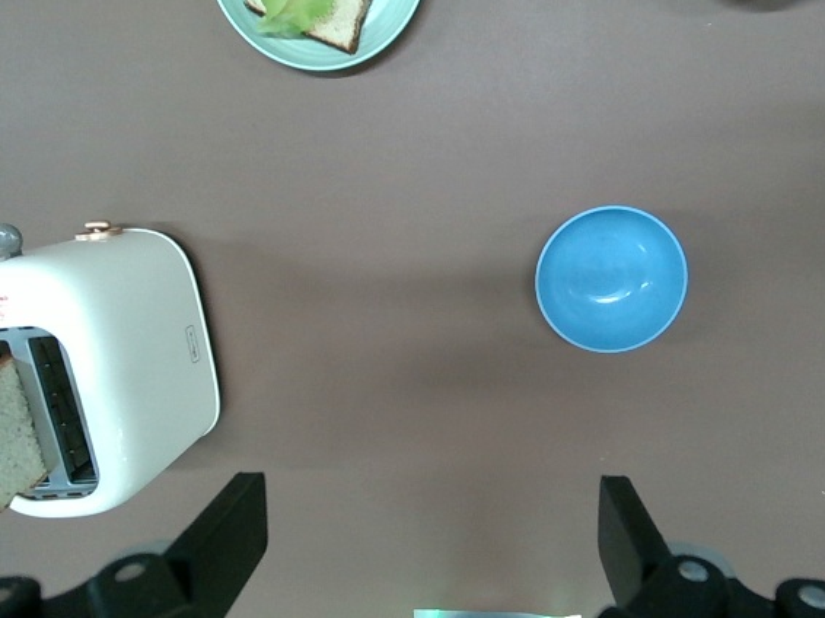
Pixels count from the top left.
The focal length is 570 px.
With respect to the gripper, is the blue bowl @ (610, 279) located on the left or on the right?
right
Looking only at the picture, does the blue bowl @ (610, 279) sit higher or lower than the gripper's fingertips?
higher
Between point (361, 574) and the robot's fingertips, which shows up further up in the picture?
the robot's fingertips
